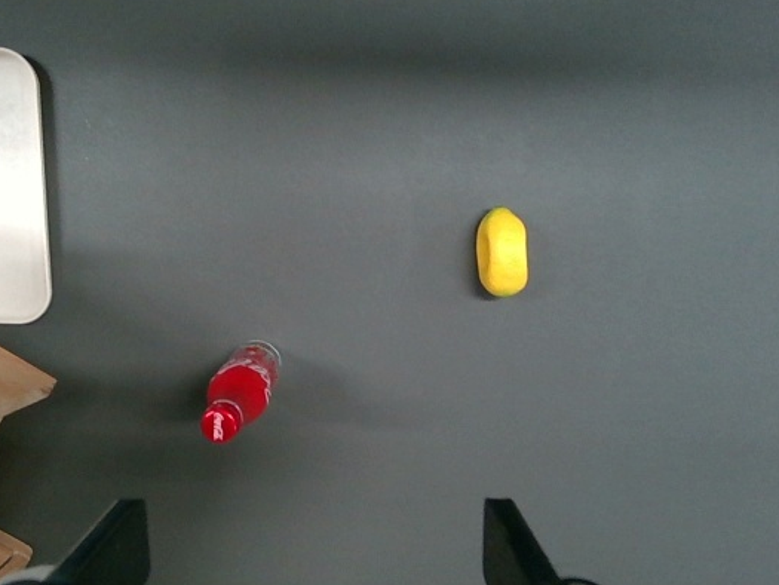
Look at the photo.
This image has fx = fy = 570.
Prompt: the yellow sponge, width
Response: About 4.7 centimetres.

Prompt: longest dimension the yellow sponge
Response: About 8.5 centimetres.

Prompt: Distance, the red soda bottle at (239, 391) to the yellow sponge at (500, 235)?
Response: About 28.0 centimetres.

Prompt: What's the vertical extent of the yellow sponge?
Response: About 5.2 centimetres.

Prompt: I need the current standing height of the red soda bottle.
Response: About 19.0 centimetres.

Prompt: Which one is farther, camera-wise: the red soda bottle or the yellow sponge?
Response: The yellow sponge.

